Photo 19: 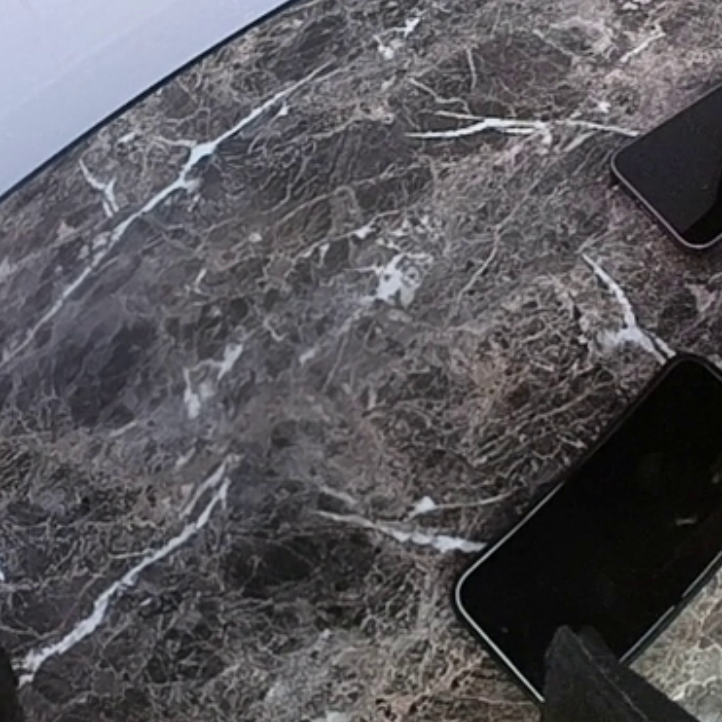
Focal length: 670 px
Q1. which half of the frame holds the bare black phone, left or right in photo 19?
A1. right

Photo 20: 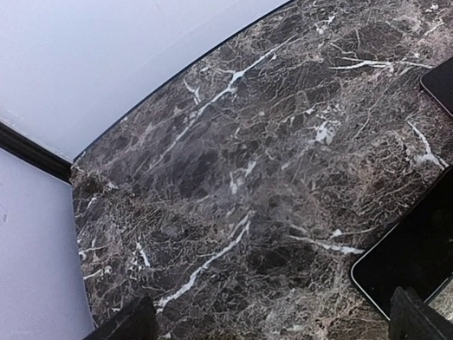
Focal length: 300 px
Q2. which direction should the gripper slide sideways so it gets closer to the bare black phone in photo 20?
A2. right

